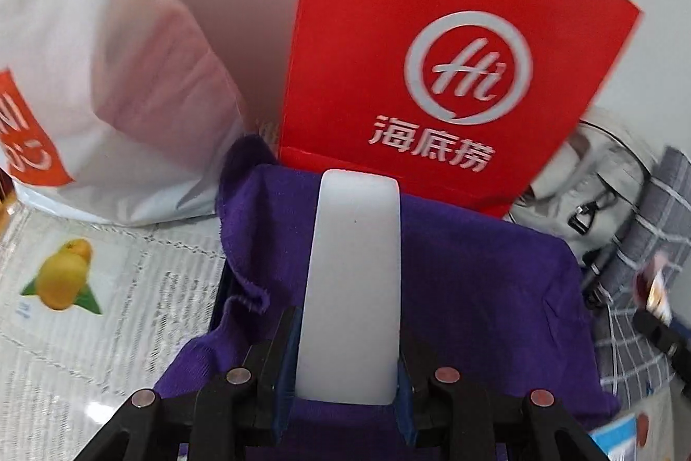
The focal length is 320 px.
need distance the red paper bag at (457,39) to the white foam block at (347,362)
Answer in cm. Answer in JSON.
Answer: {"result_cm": 18.1}
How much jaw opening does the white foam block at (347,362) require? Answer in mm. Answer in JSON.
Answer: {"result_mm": 29}
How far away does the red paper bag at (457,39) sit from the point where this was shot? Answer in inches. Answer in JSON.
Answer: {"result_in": 6.2}
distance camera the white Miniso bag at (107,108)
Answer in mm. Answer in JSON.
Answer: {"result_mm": 112}
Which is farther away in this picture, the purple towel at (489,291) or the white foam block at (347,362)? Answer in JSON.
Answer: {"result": "purple towel"}
